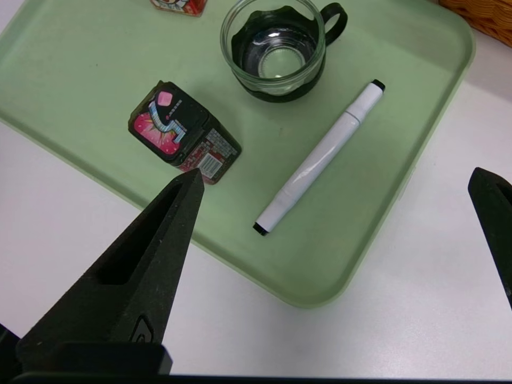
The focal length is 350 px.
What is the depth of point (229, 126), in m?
0.294
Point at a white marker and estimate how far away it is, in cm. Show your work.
Position in the image: (351, 119)
Edge pixels: (258, 232), (381, 82)
Size in the image = √((381 − 258)² + (232 − 82)²) = 194 px
Physical size ≈ 15.3 cm
Distance from the camera = focal length × physical size ÷ size in the image = 350 × 15.3 ÷ 194 = 27.6 cm
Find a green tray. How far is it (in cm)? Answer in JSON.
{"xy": [78, 59], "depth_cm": 31.6}
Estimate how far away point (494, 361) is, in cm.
25.0
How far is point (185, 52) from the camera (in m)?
0.308
